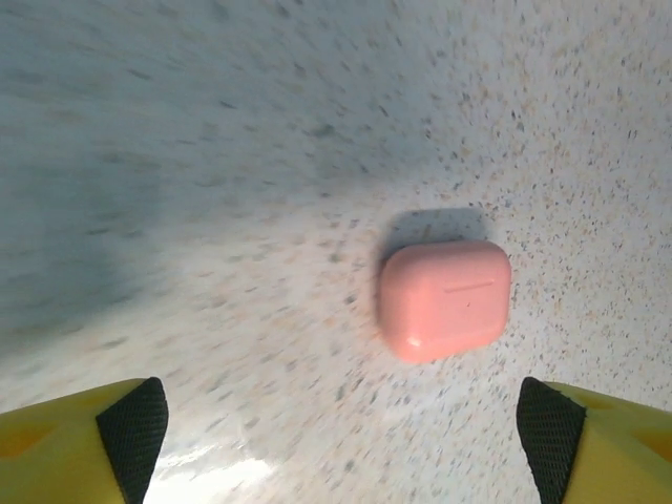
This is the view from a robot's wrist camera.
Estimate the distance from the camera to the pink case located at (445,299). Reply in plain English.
Estimated at 14.7 cm.
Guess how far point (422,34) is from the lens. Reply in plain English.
Depth: 15.4 cm.
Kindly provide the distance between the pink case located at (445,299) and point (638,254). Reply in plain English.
About 18.3 cm.
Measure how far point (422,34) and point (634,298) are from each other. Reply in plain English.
Close to 21.8 cm.
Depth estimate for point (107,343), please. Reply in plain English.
Depth: 11.5 cm.
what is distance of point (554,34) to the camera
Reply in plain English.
Close to 19.0 cm.
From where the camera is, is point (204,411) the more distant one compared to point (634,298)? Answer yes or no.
no
